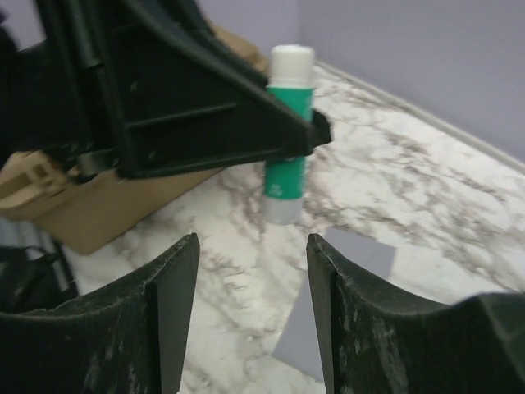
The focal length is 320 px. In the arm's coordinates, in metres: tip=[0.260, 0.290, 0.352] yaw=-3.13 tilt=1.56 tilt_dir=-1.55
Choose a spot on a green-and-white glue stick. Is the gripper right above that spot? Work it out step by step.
Green-and-white glue stick: at (290, 85)
Where the gripper would land: (288, 381)
Error right in the picture ~ 0.022 m
Error up in the picture ~ 0.036 m
Picture right, in the arm's axes = (cos(yaw), sin(yaw)) = (cos(-3.13), sin(-3.13)) = (-1.000, -0.012)
Picture up, in the arm's axes = (-sin(yaw), cos(yaw)) = (0.012, -1.000)
Move = error right * picture right + error up * picture up = 0.022 * (-1.000, -0.012) + 0.036 * (0.012, -1.000) = (-0.022, -0.036) m
New position = tip + move = (0.260, 0.290) + (-0.022, -0.036) = (0.238, 0.254) m
Length of the move = sqrt((-0.022)**2 + (-0.036)**2) = 0.042 m
Lined up (within 0.02 m)? 0.042 >= 0.02, so no
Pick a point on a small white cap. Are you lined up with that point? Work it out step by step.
Small white cap: at (290, 61)
Where the gripper would land: (288, 381)
Error right in the picture ~ 0.023 m
Error up in the picture ~ 0.042 m
Picture right, in the arm's axes = (cos(yaw), sin(yaw)) = (cos(-3.13), sin(-3.13)) = (-1.000, -0.012)
Picture up, in the arm's axes = (-sin(yaw), cos(yaw)) = (0.012, -1.000)
Move = error right * picture right + error up * picture up = 0.023 * (-1.000, -0.012) + 0.042 * (0.012, -1.000) = (-0.022, -0.042) m
New position = tip + move = (0.260, 0.290) + (-0.022, -0.042) = (0.238, 0.248) m
Length of the move = sqrt((-0.022)**2 + (-0.042)**2) = 0.047 m
Lined up (within 0.02 m)? 0.047 >= 0.02, so no
